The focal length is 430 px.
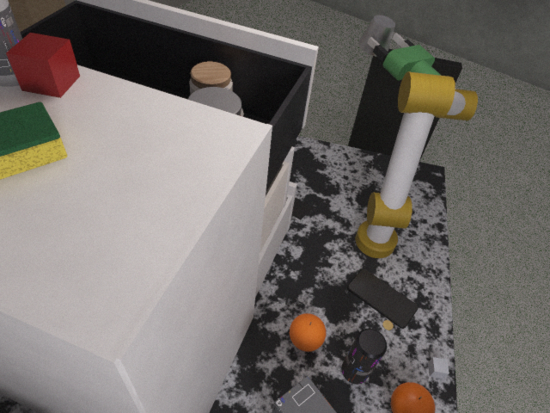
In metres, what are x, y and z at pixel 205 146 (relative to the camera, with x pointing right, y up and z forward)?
(-0.077, 0.066, 0.476)

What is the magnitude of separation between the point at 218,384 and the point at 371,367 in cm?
26.9

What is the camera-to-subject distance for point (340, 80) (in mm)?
2748

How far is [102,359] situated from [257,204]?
0.30 meters

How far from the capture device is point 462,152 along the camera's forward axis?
2371 mm

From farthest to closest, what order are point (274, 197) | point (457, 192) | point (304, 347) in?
point (457, 192)
point (304, 347)
point (274, 197)

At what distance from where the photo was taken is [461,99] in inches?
38.30

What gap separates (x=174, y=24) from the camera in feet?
2.35

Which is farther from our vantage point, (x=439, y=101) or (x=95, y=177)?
(x=439, y=101)

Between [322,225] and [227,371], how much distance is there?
42.2 centimetres

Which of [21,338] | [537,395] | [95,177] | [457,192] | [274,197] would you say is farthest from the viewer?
[457,192]

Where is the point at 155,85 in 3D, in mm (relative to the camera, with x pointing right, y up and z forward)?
(-227, 230, 814)

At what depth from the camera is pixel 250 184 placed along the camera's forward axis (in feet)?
1.65

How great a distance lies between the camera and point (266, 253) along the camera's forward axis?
856mm

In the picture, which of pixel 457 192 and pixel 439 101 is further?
pixel 457 192

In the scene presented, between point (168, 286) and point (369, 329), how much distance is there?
1.576 feet

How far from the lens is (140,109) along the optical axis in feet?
1.67

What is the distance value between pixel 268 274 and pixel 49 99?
583 millimetres

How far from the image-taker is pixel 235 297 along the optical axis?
0.64m

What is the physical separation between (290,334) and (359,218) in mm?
386

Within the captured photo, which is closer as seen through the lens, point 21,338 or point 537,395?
point 21,338

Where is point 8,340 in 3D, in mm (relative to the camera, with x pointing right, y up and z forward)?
(-249, -125, 399)

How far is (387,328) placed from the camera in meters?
0.89
